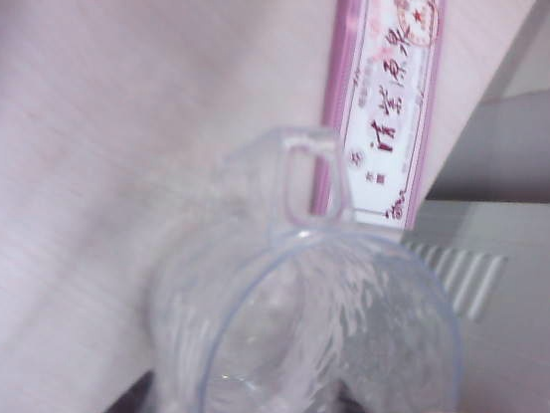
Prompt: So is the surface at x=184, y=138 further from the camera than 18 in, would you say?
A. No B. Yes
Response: A

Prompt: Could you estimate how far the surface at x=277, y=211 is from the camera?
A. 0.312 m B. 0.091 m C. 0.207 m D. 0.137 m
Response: C

